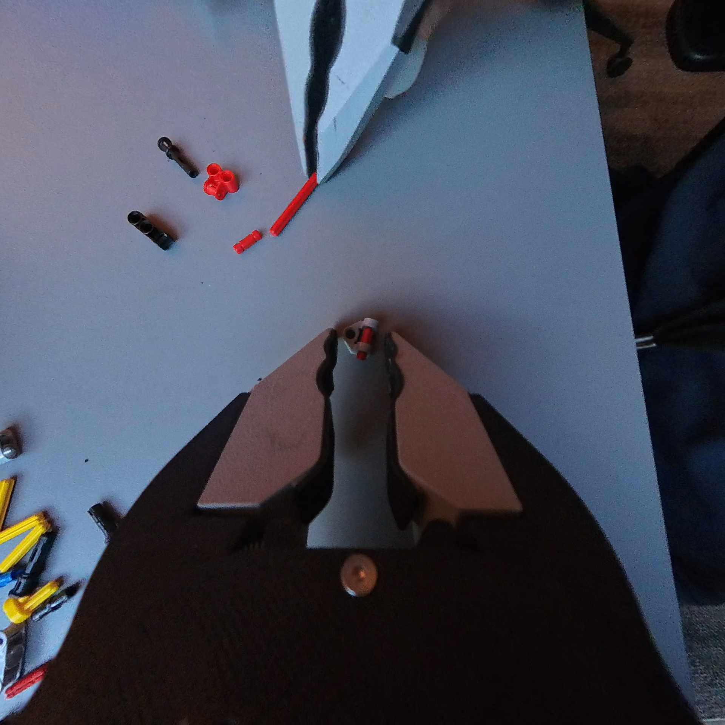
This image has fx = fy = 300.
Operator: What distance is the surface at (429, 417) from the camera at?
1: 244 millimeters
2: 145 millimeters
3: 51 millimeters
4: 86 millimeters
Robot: 4: 86 millimeters
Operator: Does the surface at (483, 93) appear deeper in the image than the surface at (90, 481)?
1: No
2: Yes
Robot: 2: Yes
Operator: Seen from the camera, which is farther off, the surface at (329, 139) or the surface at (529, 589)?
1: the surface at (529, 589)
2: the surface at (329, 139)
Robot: 2: the surface at (329, 139)
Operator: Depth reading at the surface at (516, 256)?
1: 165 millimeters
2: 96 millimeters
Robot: 1: 165 millimeters
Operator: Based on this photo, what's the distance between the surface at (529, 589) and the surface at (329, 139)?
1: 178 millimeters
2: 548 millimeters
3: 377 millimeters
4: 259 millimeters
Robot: 1: 178 millimeters
